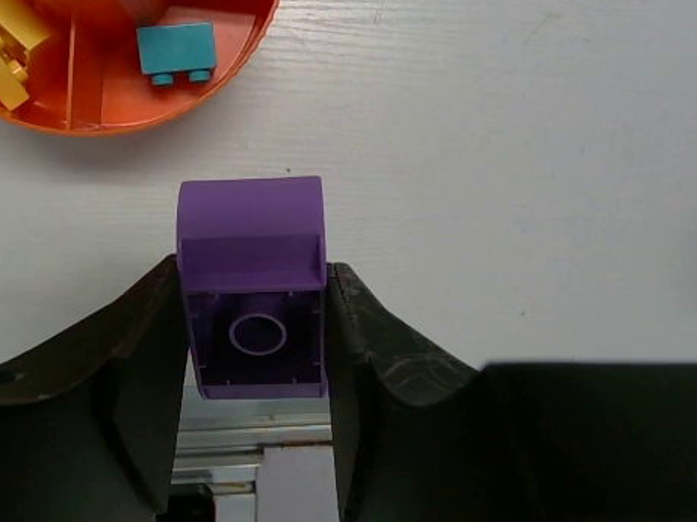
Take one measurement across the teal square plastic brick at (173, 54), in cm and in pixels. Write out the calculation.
Real size ≈ 3.1 cm
Edges: (139, 57), (213, 51)
Apparent size = √((213 - 139)² + (57 - 51)²) = 74 px
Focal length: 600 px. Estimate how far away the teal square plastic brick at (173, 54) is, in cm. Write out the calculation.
Depth = focal length · real size / apparent size = 600 · 3.1 / 74 = 25.1 cm
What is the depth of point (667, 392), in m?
0.033
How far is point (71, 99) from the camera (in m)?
0.211
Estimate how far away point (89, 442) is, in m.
0.070
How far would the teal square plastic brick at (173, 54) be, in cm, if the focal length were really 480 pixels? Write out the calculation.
Depth = focal length · real size / apparent size = 480 · 3.1 / 74 = 20.1 cm
